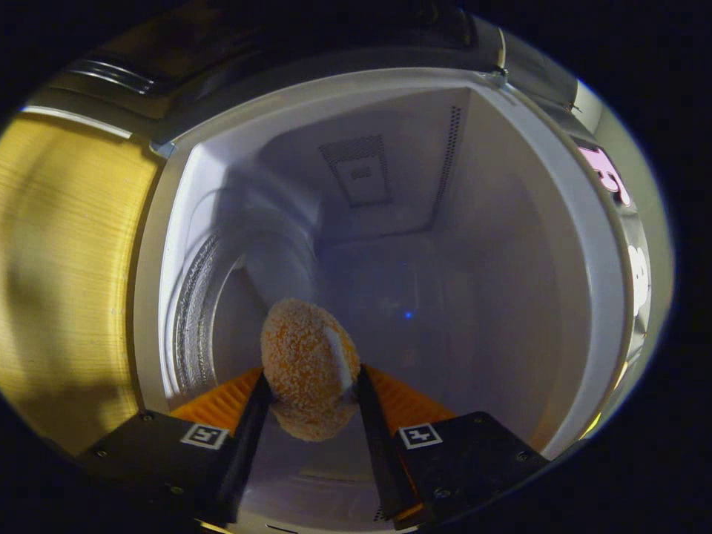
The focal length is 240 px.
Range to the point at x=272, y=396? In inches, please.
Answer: ~4.1 inches
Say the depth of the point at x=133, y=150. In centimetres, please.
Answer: ~12.4 centimetres
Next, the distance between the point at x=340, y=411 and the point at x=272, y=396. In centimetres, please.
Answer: ~3.8 centimetres
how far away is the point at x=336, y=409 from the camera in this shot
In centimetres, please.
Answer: ~10.4 centimetres
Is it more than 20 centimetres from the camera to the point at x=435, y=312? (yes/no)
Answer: yes
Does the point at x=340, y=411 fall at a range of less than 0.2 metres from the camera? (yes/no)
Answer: yes
